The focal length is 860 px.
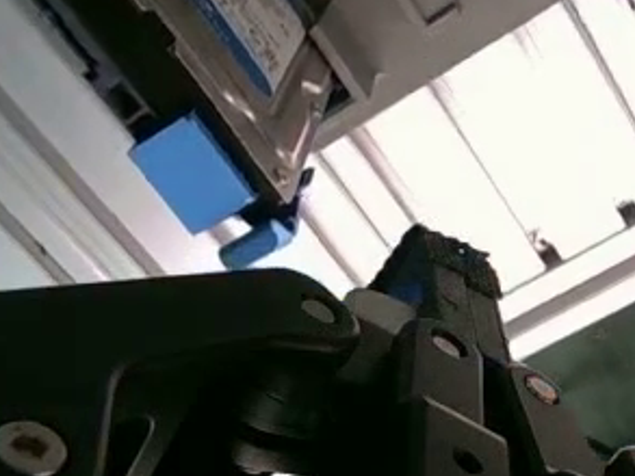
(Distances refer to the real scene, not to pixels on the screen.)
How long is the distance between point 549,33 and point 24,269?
0.263m

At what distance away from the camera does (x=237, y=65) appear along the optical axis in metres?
0.235

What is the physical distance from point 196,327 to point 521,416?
0.047 metres

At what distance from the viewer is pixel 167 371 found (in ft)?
0.304

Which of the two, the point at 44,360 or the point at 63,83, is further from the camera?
the point at 63,83

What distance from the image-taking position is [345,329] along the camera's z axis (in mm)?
111

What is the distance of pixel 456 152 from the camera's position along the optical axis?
0.372 meters

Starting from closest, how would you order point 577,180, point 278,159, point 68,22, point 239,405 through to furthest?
point 239,405 → point 68,22 → point 278,159 → point 577,180

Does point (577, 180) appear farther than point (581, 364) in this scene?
No

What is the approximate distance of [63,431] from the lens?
0.249 ft

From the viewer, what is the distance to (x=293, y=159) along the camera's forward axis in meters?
0.238

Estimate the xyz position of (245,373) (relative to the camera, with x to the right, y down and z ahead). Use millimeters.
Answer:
(-8, 16, 103)

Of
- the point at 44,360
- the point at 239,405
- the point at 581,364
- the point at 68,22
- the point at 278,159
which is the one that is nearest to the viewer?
the point at 44,360

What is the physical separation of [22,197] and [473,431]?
34.7 cm

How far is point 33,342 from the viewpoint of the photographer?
0.279ft

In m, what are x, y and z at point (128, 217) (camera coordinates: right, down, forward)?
(-0.086, -0.009, 0.405)

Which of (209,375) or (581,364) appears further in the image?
(581,364)

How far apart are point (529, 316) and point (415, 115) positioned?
0.113m

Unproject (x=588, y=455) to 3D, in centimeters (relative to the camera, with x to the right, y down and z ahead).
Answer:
(3.7, 2.9, 11.2)

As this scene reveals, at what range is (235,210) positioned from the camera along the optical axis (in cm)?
21.8

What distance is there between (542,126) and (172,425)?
295 mm

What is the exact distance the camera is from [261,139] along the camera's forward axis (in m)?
0.225

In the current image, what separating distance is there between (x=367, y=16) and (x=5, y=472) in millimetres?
296
